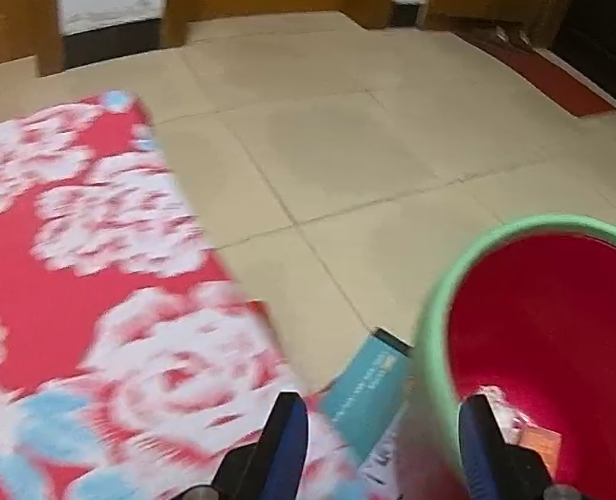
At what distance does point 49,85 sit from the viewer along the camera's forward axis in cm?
137.6

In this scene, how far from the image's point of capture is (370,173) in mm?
1243

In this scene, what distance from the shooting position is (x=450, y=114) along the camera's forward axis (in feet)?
5.066

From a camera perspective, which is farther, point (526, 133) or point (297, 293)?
point (526, 133)

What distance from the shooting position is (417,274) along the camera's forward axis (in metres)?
1.025

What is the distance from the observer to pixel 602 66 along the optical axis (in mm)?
2079

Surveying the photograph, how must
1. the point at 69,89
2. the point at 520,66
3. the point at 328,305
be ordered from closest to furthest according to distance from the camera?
1. the point at 328,305
2. the point at 69,89
3. the point at 520,66

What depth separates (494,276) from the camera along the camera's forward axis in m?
0.352

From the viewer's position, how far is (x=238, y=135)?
1282mm

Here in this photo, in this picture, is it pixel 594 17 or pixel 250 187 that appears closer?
pixel 250 187

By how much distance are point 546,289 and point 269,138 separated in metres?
1.024

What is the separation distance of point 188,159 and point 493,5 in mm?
1792

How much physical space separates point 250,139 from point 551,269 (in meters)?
1.034

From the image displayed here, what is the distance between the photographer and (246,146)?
125.5 cm

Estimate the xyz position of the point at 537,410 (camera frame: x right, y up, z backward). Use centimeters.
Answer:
(24.2, -17.2, -45.9)

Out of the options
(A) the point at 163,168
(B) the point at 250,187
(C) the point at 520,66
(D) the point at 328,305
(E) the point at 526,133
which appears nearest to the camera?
(A) the point at 163,168

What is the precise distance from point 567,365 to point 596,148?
5.055 feet

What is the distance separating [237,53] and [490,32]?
132.6cm

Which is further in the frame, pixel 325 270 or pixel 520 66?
pixel 520 66

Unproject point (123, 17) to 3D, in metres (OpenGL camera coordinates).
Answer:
(-0.649, 0.783, -1.441)

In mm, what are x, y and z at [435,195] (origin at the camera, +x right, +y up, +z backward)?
(324, 142, -1221)

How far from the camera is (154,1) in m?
1.454

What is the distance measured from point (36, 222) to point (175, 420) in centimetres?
15.3
